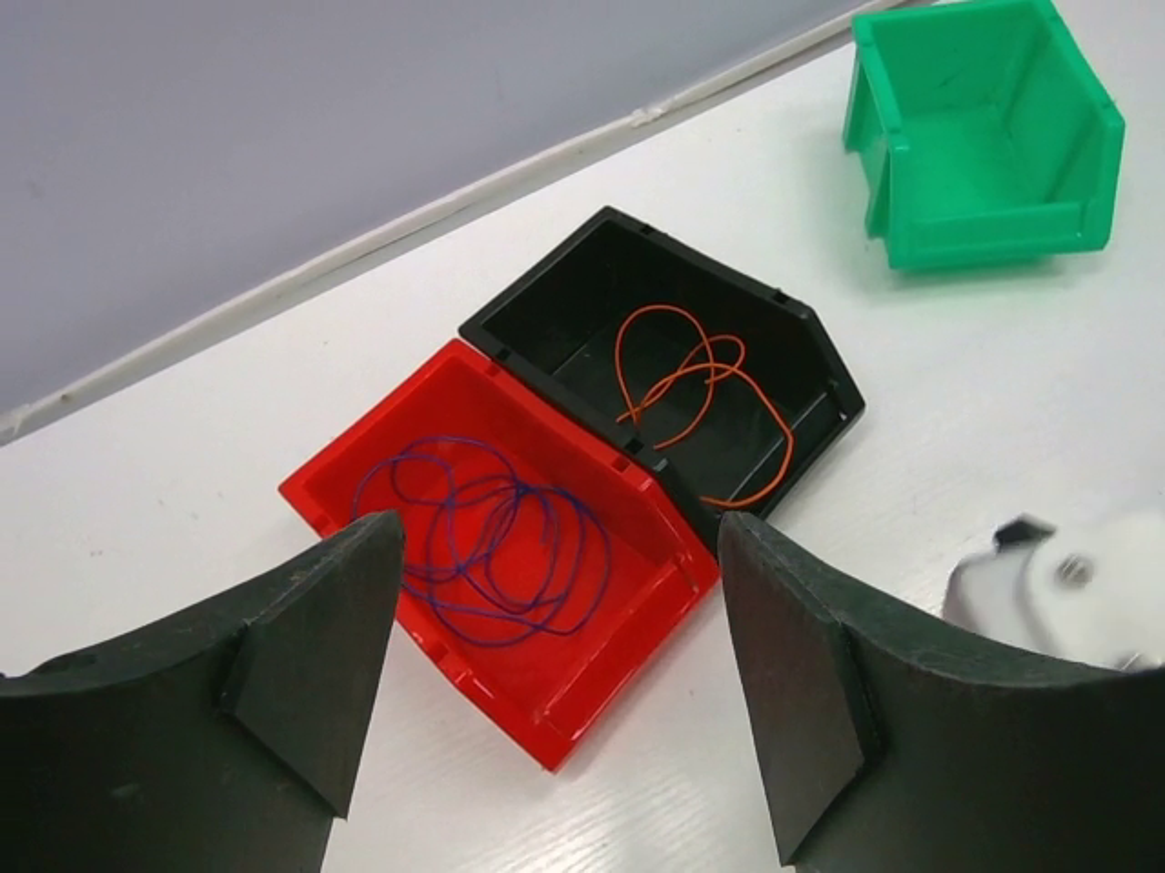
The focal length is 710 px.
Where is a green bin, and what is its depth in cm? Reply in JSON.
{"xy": [985, 128], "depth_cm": 49.9}
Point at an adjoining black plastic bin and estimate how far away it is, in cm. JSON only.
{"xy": [548, 328], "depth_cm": 41.7}
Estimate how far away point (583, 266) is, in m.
0.41
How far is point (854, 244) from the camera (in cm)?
46.7
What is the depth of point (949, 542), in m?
0.36
